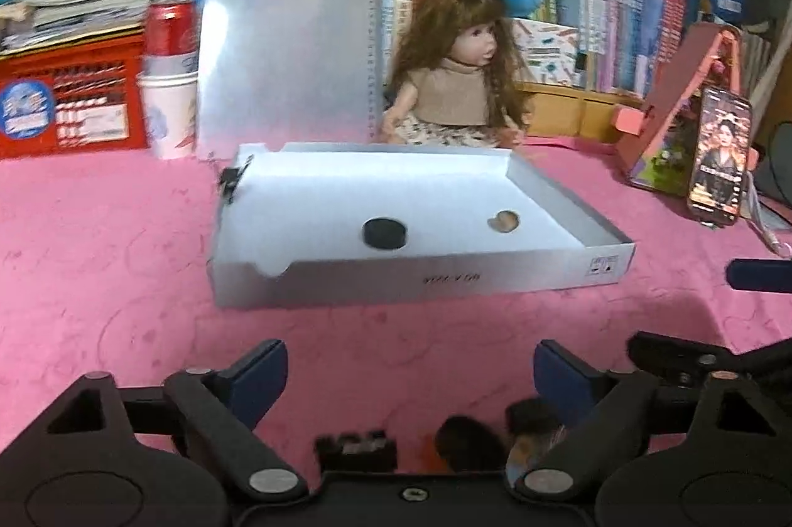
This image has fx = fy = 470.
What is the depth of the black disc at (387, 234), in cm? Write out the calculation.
Physical span ~ 3.4 cm
Edge pixels: (362, 234), (407, 234)
Apparent span = 407 - 362 = 45 px
Distance = focal length * physical span / apparent span = 470 * 3.4 / 45 = 35.5 cm
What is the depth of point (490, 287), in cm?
30.8
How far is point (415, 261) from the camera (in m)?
0.28
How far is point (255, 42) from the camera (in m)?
0.49
